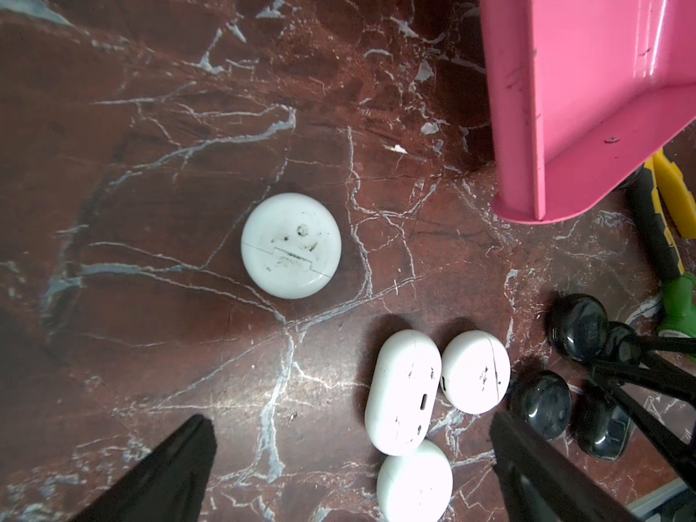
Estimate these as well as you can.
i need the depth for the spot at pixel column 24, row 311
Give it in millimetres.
125 millimetres
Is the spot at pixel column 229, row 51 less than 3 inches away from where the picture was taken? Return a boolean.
false
